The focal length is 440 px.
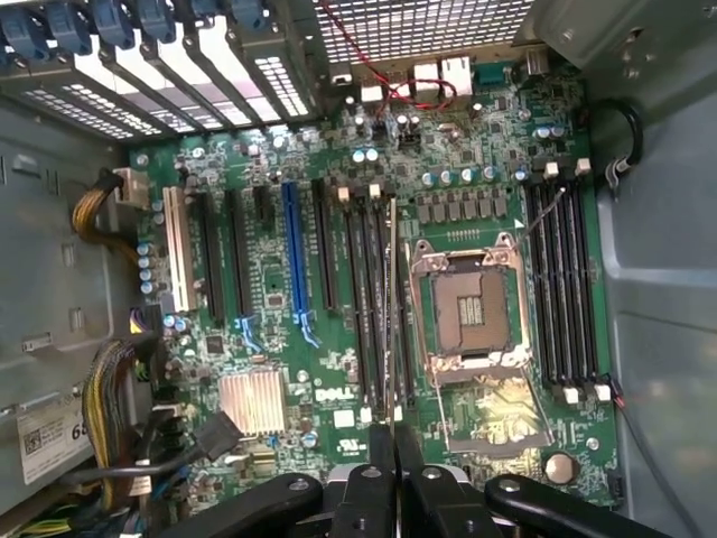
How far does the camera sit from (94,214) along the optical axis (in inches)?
9.90

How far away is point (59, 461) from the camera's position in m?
0.239

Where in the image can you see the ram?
(391, 313)

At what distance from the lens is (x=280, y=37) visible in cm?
19.8

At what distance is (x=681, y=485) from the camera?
236 mm

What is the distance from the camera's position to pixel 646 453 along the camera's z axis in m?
0.267

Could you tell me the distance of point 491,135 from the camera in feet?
0.986

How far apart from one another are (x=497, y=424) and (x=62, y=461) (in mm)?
268

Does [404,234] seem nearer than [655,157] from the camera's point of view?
No

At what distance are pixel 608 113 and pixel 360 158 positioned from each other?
158 millimetres

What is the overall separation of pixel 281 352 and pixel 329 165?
136 millimetres

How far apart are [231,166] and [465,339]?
0.204 metres

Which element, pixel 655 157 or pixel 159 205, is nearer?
pixel 655 157

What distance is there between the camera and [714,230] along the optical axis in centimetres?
19.5

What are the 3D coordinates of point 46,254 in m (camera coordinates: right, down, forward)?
(-0.171, -0.011, 0.240)

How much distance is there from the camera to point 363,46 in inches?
9.92

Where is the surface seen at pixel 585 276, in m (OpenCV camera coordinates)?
(0.153, 0.001, 0.295)
